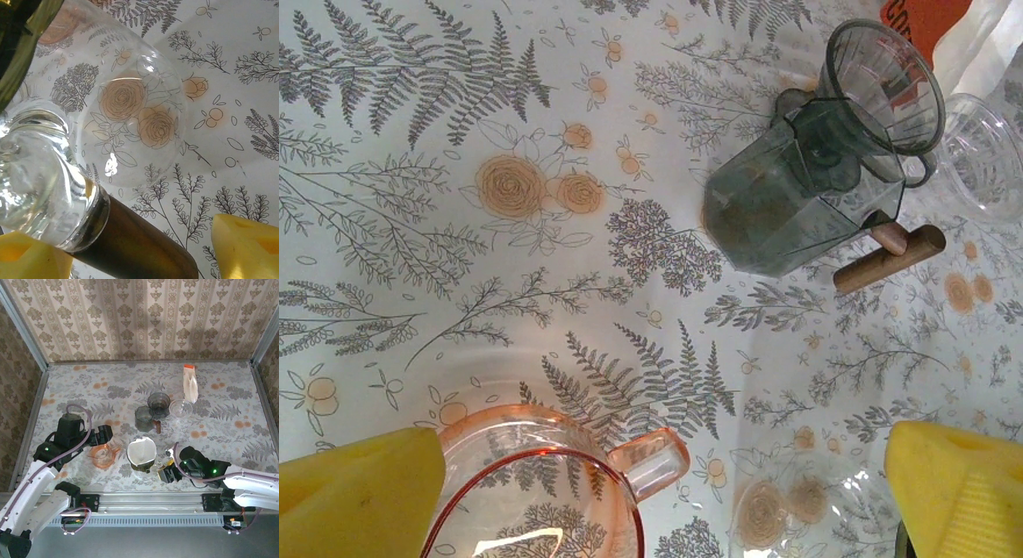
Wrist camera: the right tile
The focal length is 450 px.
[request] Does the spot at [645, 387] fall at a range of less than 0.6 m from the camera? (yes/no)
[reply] yes
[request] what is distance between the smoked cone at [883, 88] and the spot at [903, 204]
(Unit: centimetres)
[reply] 12 cm
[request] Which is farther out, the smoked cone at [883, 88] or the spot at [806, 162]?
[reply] the smoked cone at [883, 88]
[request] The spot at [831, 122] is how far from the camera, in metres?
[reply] 0.25 m
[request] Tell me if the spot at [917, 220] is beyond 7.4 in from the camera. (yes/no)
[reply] yes
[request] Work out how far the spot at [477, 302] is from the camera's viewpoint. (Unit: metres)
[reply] 0.24 m
